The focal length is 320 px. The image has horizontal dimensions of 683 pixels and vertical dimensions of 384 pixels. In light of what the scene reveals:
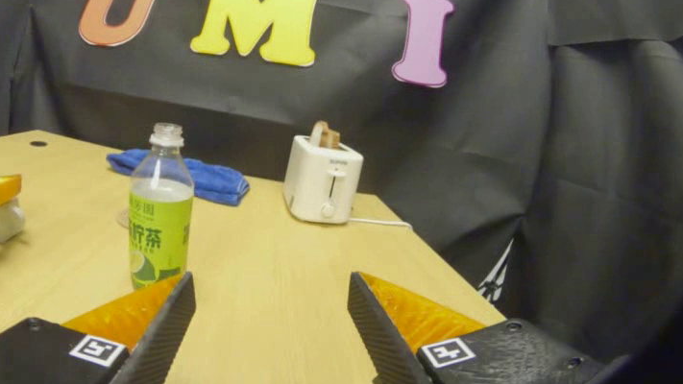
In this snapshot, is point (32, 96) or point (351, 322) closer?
point (351, 322)

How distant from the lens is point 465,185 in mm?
833

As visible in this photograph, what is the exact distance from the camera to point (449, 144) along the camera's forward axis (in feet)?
2.65

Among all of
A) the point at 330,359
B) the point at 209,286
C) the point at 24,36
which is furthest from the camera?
the point at 24,36

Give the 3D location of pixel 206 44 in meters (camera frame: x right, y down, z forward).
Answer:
(-0.359, -0.452, 0.691)

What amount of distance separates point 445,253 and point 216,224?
2.193 feet

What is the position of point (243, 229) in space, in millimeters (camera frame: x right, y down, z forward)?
(-164, 78, 509)

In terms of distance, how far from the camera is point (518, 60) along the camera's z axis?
72.5 cm

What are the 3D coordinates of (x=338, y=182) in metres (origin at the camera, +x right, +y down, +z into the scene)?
(-0.005, -0.019, 0.592)

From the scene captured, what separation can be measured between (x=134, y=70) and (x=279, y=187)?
0.58m

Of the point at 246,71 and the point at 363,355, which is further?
the point at 246,71

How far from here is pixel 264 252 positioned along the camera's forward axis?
1.491 feet

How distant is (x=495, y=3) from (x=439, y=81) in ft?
1.22

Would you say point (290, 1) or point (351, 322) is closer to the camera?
point (351, 322)

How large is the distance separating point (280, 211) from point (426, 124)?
1.518ft

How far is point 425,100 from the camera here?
2.526ft

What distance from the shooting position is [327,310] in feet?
1.15

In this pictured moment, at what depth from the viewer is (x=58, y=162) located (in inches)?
20.36

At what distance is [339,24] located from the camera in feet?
2.31

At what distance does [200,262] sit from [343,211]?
31.7 centimetres

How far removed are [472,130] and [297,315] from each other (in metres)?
0.71

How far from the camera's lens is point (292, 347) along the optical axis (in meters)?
0.27

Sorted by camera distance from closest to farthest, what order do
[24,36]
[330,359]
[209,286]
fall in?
[330,359]
[209,286]
[24,36]
